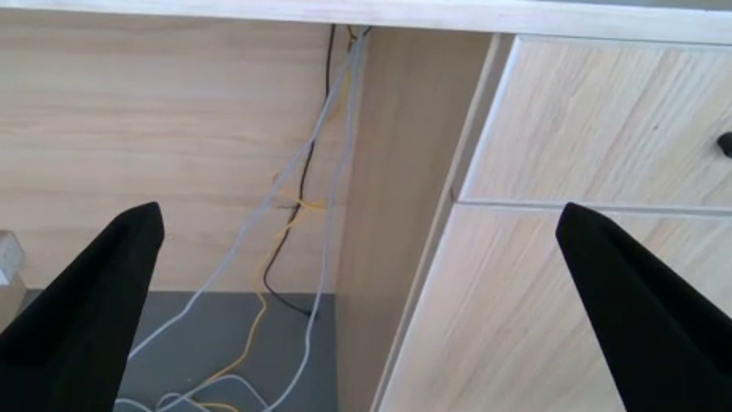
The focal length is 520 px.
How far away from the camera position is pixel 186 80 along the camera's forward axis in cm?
86.7

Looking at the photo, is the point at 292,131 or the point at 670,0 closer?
the point at 670,0

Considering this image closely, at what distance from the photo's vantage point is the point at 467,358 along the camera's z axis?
55.3cm

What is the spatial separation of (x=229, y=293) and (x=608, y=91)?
107.5 centimetres

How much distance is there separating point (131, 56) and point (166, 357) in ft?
2.123

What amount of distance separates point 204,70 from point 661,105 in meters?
0.698

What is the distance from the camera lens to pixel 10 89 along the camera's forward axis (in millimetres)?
853

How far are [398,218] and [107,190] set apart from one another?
71.5cm

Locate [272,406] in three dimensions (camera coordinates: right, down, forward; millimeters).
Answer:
(-195, 422, 1079)

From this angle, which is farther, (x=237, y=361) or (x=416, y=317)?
(x=237, y=361)

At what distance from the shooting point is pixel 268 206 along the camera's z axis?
107.0 cm

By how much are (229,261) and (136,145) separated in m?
0.352

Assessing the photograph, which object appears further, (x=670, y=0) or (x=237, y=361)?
(x=237, y=361)

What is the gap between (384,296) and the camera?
23.55 inches

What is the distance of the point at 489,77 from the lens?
318 millimetres

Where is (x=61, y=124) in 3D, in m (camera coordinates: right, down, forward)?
(-0.534, -0.142, 0.906)

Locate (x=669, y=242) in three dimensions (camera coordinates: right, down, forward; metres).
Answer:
(0.237, 0.030, 0.435)

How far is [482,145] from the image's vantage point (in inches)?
13.64

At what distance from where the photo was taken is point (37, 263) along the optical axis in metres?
1.148

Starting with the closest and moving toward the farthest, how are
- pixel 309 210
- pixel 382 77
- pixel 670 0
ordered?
1. pixel 670 0
2. pixel 382 77
3. pixel 309 210

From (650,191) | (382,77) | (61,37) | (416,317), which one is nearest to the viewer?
(650,191)

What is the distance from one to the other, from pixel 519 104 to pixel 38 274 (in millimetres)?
1221

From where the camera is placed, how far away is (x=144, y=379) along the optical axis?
1.090m
